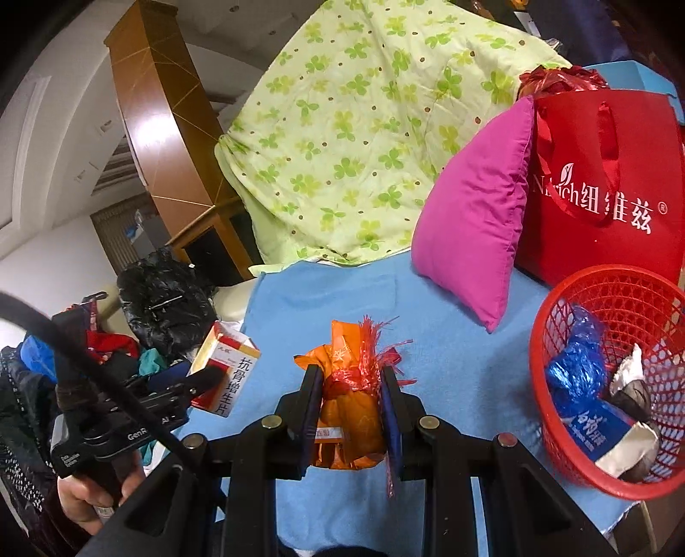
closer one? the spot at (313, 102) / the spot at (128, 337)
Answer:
The spot at (128, 337).
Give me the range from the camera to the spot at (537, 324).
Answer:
182 mm.
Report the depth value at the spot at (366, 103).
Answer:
858 mm.
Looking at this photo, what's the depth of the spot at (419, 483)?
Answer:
234 mm.
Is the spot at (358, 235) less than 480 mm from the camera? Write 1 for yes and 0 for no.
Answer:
0
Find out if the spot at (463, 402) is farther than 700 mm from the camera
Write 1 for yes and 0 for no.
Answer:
0
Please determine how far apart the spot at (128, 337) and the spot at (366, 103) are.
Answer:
1288 mm.
